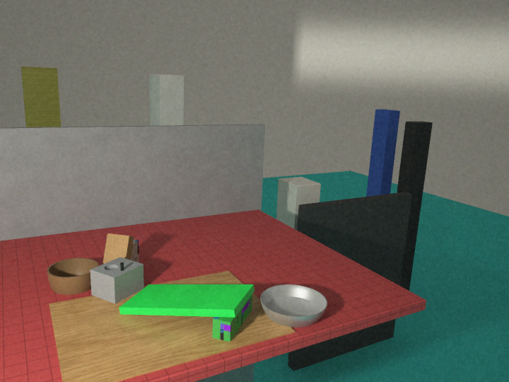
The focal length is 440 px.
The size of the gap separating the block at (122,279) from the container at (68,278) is 2.0 cm.
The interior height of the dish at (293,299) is 2.4 cm.
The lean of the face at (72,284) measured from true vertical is 5°.
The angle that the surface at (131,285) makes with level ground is 90°.
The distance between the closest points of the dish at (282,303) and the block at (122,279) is 28.2 cm.
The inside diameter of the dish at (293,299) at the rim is 13.9 cm.
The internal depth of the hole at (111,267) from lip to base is 0.8 cm.
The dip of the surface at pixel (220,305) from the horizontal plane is 11°.
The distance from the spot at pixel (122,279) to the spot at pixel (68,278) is 12.3 cm.
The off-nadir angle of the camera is 76°.
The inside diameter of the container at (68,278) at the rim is 10.4 cm.
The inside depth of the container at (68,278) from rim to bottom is 4.2 cm.
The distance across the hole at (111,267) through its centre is 3.1 cm.
